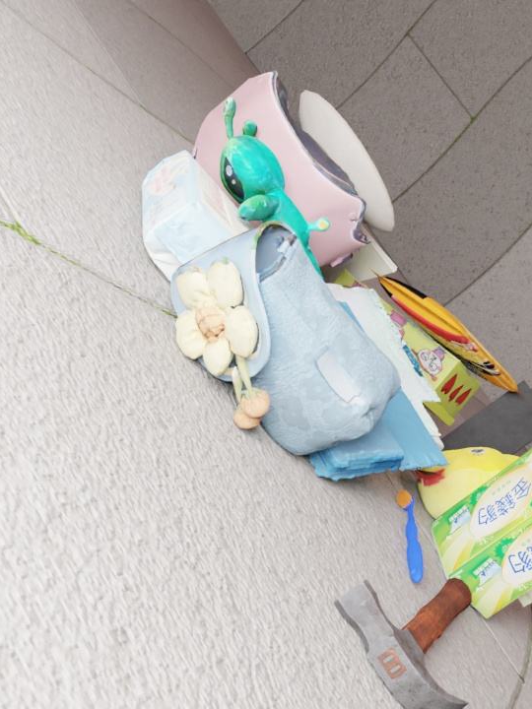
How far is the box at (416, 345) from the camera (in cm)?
119.9
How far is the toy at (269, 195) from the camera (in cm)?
86.1
